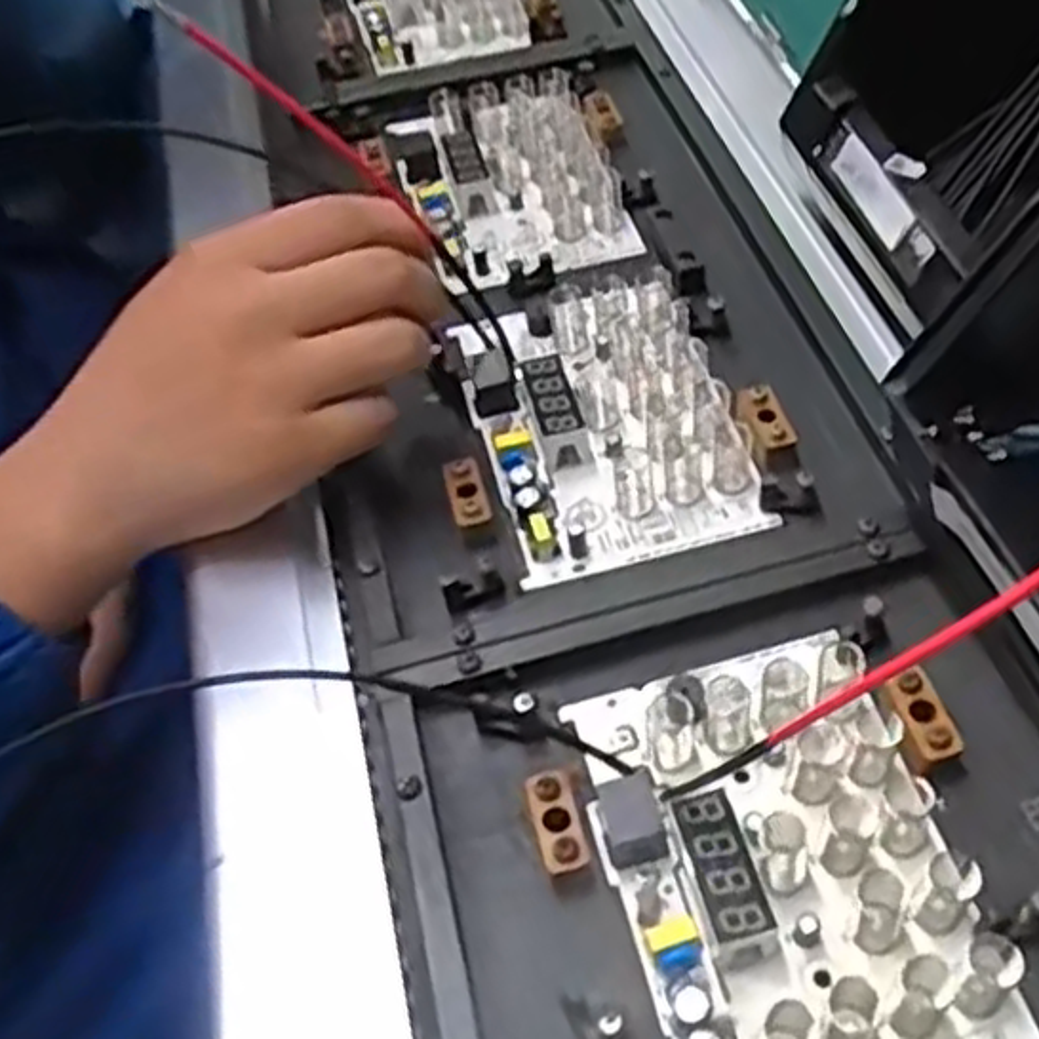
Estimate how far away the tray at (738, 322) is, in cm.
47.9
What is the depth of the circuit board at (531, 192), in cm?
51.7
